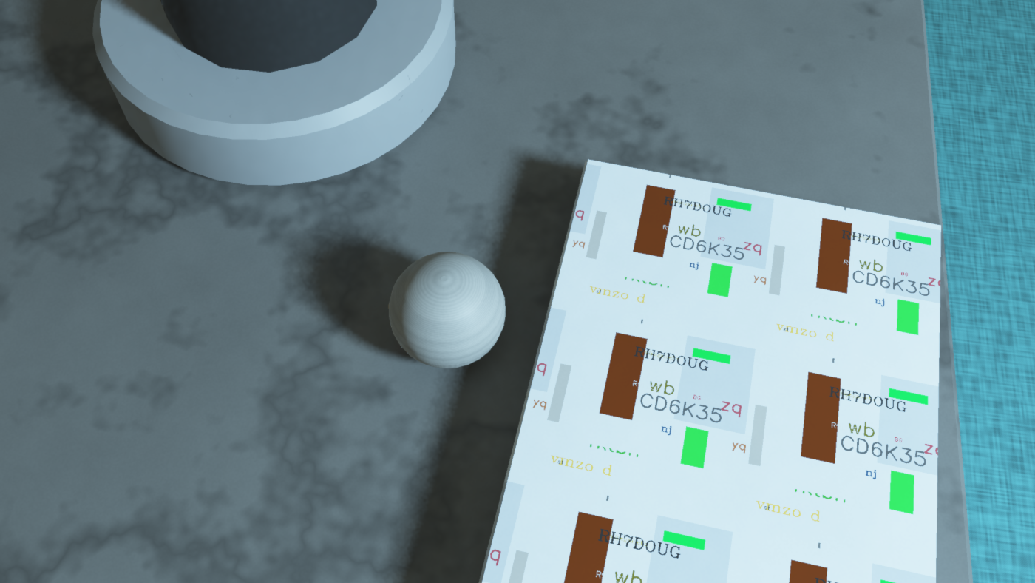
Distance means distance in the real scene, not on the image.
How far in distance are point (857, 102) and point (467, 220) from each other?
0.17 m

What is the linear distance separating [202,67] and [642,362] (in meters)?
0.20

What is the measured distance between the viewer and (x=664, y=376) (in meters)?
0.33

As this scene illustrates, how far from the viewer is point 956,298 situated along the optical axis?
1216 millimetres

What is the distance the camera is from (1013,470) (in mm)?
1101

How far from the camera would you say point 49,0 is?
17.90 inches

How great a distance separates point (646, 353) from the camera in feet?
1.11

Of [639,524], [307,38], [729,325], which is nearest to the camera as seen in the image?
[639,524]

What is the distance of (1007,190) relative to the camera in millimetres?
1303

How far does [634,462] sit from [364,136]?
0.16 metres

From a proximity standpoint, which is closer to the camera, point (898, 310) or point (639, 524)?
point (639, 524)

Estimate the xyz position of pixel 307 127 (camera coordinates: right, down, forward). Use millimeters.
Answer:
(-77, -60, 375)

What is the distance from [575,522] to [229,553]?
111mm

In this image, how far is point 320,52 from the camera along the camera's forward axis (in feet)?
1.27

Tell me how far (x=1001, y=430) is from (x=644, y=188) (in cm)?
91.6

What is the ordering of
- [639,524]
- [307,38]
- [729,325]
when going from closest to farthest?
1. [639,524]
2. [729,325]
3. [307,38]

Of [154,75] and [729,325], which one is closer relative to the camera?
[729,325]

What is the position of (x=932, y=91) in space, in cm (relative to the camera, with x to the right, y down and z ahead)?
(56.6, -27.3, 139.1)

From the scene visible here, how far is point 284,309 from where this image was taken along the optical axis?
0.37m

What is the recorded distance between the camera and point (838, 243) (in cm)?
36.2

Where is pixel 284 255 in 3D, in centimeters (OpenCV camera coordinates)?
(-8.7, -1.3, 38.4)

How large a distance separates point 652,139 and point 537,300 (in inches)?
3.56
